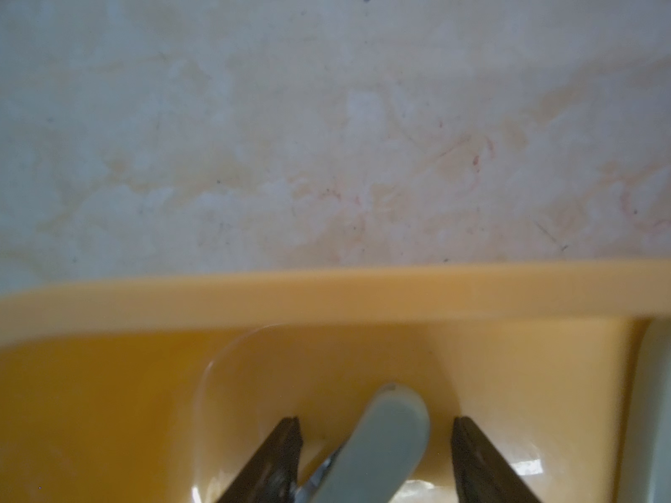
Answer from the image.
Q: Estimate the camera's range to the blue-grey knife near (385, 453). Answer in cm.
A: 7.8 centimetres, roughly.
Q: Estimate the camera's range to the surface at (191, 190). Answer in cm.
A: 9.5 centimetres, roughly.
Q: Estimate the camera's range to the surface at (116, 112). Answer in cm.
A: 9.7 centimetres, roughly.
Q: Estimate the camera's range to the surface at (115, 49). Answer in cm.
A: 9.6 centimetres, roughly.
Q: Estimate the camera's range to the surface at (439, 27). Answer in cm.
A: 8.3 centimetres, roughly.
